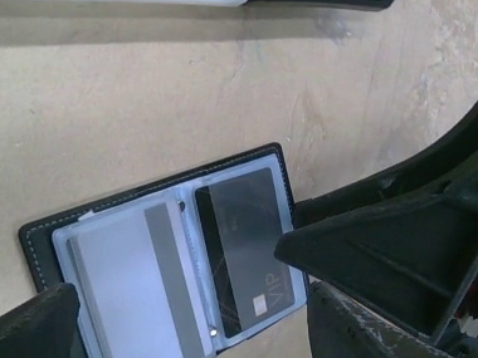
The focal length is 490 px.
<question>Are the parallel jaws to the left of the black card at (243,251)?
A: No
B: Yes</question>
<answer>B</answer>
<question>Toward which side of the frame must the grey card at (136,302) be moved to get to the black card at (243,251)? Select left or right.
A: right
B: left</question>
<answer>A</answer>
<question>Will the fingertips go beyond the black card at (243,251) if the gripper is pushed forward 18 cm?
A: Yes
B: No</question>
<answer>A</answer>
